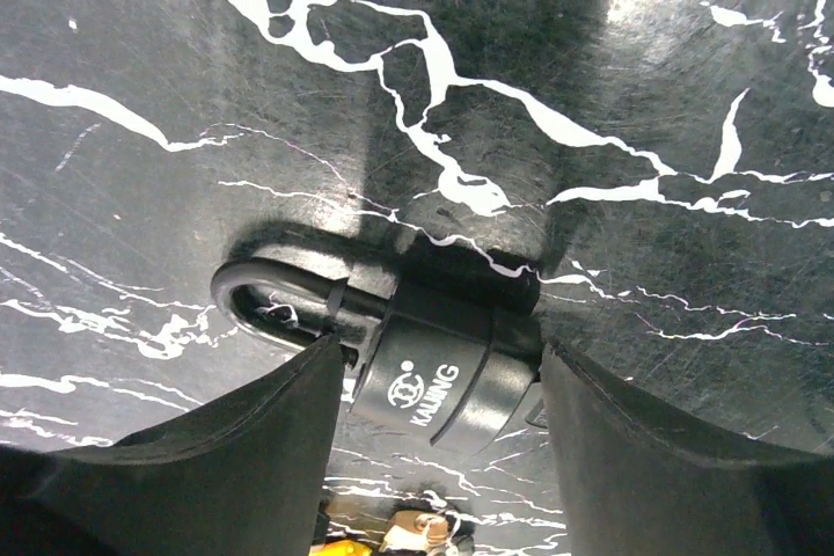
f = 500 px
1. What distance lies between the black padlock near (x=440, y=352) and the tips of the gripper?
0.1 in
